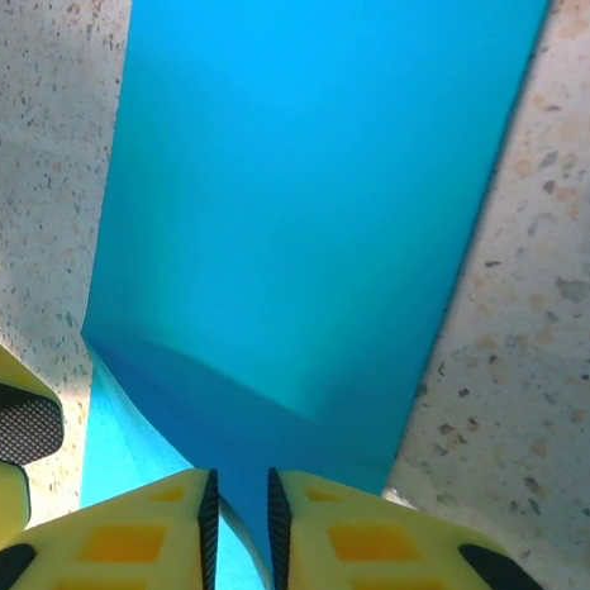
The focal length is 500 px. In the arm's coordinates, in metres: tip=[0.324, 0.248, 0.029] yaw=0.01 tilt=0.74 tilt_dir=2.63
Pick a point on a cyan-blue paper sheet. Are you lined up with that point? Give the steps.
Cyan-blue paper sheet: at (305, 146)
Spot straight below the gripper: (302, 456)
Gap right in the image ~ 0.001 m
Gap up in the image ~ 0.067 m
Image right, in the arm's axes = (cos(yaw), sin(yaw)) = (cos(0.01), sin(0.01)) = (1.000, 0.010)
Image up, in the arm's axes = (-sin(yaw), cos(yaw)) = (-0.010, 1.000)
Move = gap right * image right + gap up * image up = 0.001 * (1.000, 0.010) + 0.067 * (-0.010, 1.000) = (0.000, 0.067) m
Target = tip + move = (0.324, 0.248) + (0.000, 0.067) = (0.324, 0.315) m
Distance to move = sqrt(0.000**2 + 0.067**2) = 0.067 m
Lined up (within 0.02 m)? 0.067 >= 0.02, so no
